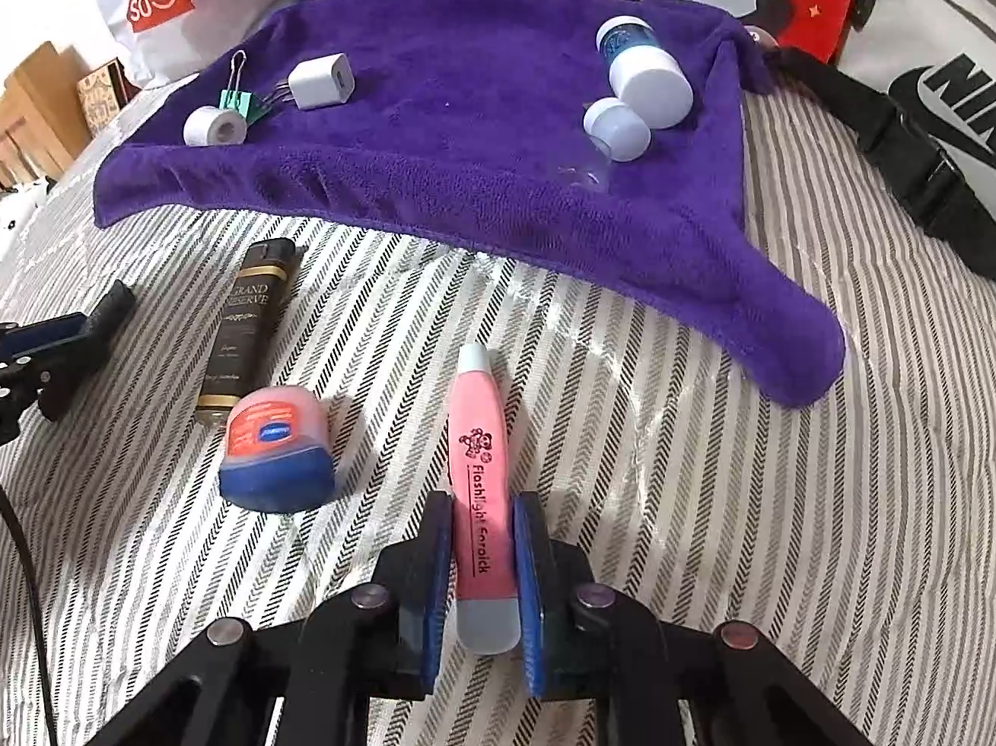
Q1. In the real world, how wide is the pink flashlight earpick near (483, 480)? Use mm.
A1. 14 millimeters

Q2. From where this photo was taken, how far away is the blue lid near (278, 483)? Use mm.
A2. 119 millimeters

